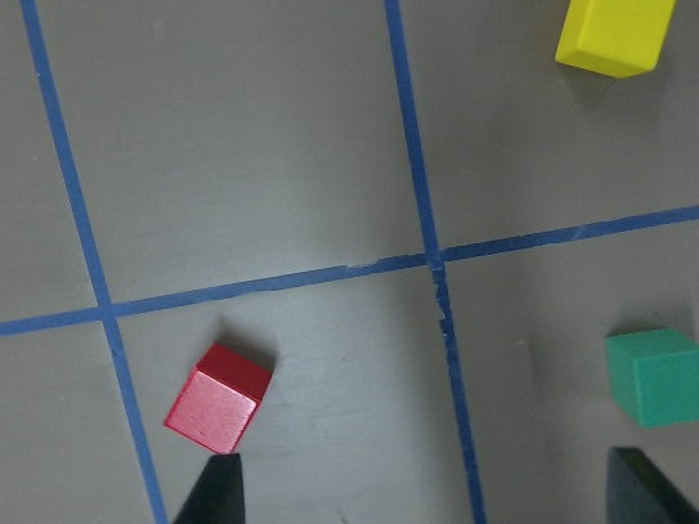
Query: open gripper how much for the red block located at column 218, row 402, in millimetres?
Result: I'd put it at 48 mm.
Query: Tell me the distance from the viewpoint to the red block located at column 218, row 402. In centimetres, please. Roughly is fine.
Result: Somewhere near 39 cm.
